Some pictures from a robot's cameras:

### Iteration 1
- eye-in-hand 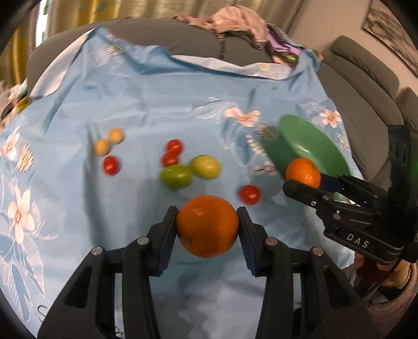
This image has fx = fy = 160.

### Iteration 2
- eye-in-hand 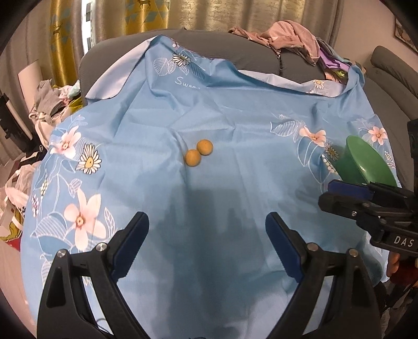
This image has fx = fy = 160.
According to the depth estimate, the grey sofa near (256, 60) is 48 cm from the camera.
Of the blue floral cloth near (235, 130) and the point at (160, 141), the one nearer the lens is the point at (160, 141).
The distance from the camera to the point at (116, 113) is 31 cm.
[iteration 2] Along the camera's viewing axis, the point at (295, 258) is 6 cm out.
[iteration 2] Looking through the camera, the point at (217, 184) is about 24 cm away.
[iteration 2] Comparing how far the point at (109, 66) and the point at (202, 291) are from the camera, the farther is the point at (109, 66).
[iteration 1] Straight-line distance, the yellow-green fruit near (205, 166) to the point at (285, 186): 12 cm.
